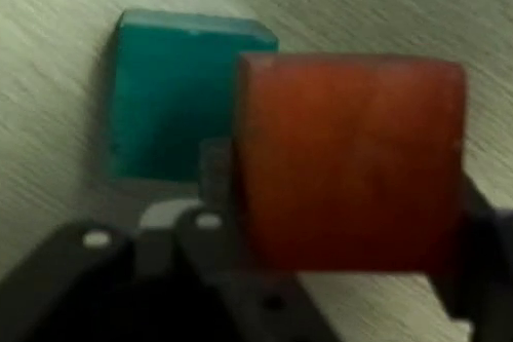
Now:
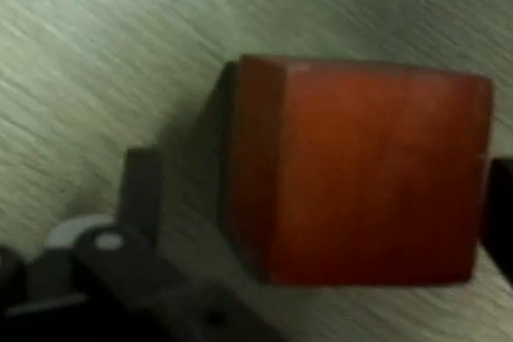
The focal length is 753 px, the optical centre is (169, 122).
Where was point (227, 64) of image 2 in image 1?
[124, 10]
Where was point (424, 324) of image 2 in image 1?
hidden
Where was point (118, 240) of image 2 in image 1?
on the gripper
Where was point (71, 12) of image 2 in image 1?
out of view
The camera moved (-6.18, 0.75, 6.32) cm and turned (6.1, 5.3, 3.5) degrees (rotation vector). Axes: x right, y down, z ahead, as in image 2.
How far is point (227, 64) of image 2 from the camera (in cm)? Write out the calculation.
In image 1: (124, 10)
Lens distortion: small
With the camera's turn undone = (124, 10) rotated by (-6.1, -5.3, -3.5) degrees = (50, 95)
Parallax in x = 50 - 227 = -177 px
Pixels from centre = 50 - 169 = -119 px
Depth = (focal length · move right - pixels from centre · move ahead) / parallax = (753 · (-6.18) - (-119) · 6.32) / (-177) = (-4653.54 - (-752.08)) / (-177) = -3901.46 / (-177) = 22.0 cm
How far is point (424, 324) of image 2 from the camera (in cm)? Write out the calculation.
In image 1: hidden, so can't triangulate
Depth by eye ≈ 23.5 cm
